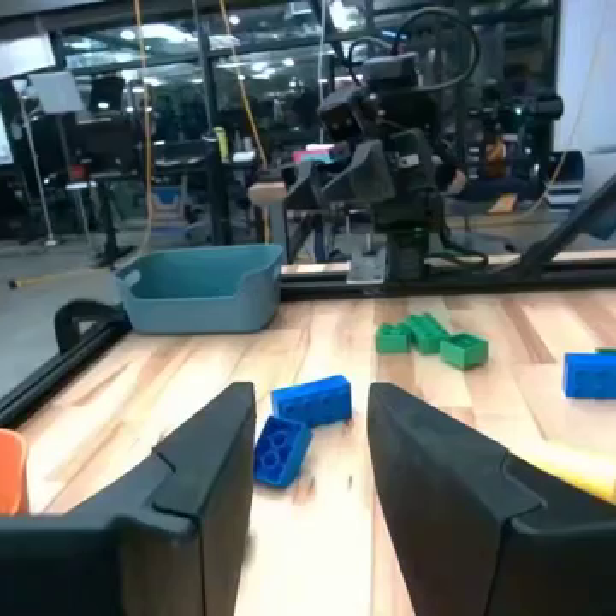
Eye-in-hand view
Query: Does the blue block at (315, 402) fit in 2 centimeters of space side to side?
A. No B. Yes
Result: A.
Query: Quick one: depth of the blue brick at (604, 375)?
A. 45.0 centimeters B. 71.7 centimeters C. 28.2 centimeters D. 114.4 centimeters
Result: A.
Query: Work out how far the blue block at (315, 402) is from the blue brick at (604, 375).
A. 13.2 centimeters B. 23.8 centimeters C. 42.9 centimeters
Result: B.
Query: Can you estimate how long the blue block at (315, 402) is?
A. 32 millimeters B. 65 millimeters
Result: B.
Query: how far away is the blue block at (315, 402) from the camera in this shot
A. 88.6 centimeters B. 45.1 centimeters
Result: B.
